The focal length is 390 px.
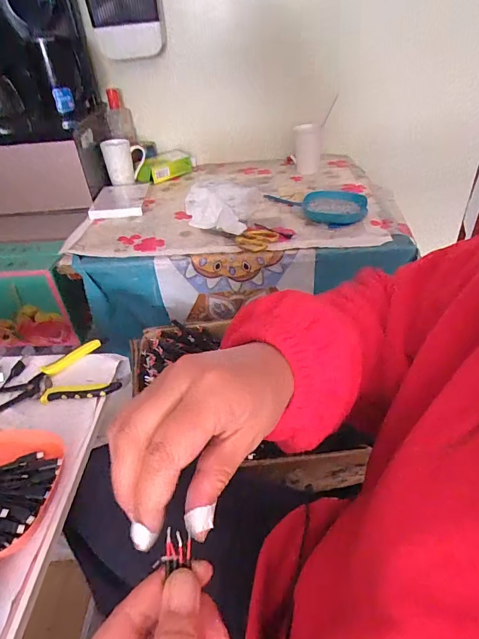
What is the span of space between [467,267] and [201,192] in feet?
2.239

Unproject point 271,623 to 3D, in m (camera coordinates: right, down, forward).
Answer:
(0.027, 0.258, 0.335)

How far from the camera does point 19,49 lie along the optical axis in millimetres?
925

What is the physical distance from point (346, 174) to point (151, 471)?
1.083 m

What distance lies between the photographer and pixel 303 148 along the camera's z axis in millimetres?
1305

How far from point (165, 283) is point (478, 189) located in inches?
48.60

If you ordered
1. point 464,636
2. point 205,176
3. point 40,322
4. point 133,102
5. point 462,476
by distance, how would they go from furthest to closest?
point 133,102 → point 205,176 → point 40,322 → point 462,476 → point 464,636

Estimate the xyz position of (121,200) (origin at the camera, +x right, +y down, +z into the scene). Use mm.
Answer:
(-303, -305, 1012)

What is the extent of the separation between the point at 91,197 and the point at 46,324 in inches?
13.42

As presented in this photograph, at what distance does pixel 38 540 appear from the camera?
384mm

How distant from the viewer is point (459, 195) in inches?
55.10

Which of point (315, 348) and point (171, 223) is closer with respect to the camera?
point (315, 348)

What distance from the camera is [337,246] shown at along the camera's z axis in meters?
0.783

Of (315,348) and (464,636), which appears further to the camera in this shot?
(315,348)

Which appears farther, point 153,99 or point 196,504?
point 153,99

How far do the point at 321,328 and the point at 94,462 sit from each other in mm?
377

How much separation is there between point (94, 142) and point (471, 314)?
100.9 cm

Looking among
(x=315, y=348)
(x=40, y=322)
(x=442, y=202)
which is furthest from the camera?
(x=442, y=202)

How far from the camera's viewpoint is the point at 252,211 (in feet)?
2.903

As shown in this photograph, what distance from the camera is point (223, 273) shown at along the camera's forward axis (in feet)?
2.608

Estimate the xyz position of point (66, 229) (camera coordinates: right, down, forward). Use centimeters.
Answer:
(-44.9, -23.3, 101.9)

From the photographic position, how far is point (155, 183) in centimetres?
110.4

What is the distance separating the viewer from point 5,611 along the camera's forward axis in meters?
0.340
